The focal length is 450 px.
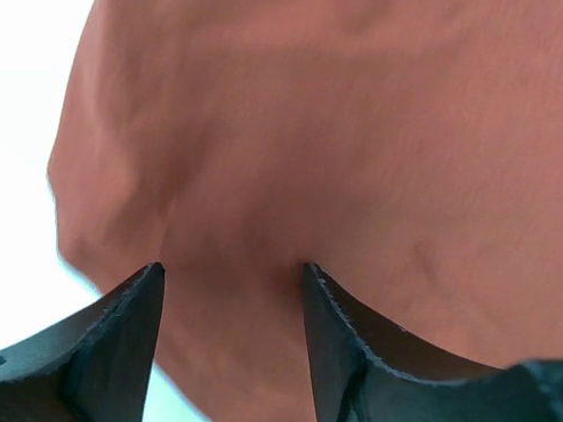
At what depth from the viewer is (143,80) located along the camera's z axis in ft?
0.42

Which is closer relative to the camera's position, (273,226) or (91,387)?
(91,387)

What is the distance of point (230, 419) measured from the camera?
0.17 meters

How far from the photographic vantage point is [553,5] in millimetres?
130

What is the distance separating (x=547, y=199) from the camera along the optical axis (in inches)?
5.70

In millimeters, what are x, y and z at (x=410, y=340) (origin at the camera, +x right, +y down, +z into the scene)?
(25, 25, 87)

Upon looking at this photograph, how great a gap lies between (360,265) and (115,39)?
105 millimetres

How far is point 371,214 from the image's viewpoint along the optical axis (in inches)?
5.83

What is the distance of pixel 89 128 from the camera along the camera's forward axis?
13.2cm

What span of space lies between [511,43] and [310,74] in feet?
0.20

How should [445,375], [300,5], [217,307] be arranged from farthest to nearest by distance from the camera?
[217,307]
[300,5]
[445,375]

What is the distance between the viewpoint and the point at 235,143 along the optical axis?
0.14m

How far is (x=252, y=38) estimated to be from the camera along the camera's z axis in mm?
132

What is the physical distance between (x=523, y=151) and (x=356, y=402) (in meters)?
0.10

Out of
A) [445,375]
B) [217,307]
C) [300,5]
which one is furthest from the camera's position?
[217,307]

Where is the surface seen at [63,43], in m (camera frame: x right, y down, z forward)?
(-0.071, -0.054, 0.139)

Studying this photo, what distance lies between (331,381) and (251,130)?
77 mm

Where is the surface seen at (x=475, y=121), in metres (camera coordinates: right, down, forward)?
(0.060, -0.028, 0.140)

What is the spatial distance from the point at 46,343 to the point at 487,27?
0.14 m

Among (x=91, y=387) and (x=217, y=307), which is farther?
(x=217, y=307)

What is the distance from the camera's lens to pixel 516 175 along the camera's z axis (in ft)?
0.47

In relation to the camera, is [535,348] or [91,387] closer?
[91,387]

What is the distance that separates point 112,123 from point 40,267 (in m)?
0.07
